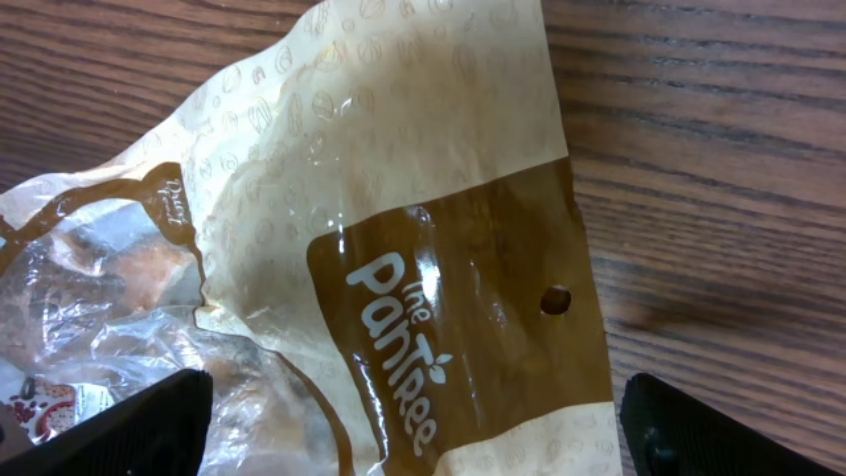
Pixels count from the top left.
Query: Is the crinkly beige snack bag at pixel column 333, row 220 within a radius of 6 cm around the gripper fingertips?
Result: Yes.
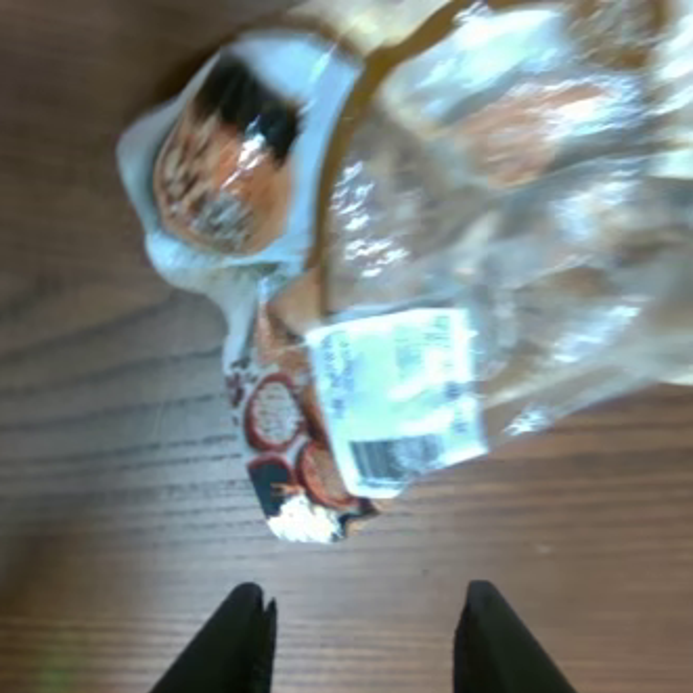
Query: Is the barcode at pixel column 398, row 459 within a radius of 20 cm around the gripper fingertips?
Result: Yes.
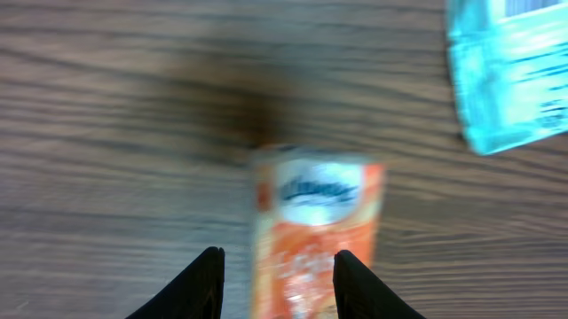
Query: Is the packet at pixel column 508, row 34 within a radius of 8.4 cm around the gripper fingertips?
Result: No.
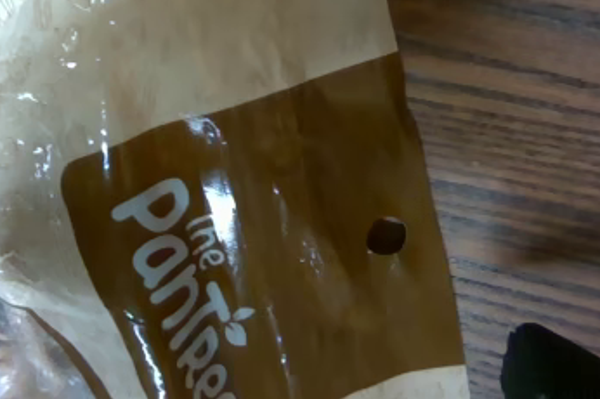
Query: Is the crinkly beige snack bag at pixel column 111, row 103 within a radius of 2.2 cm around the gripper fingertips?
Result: No.
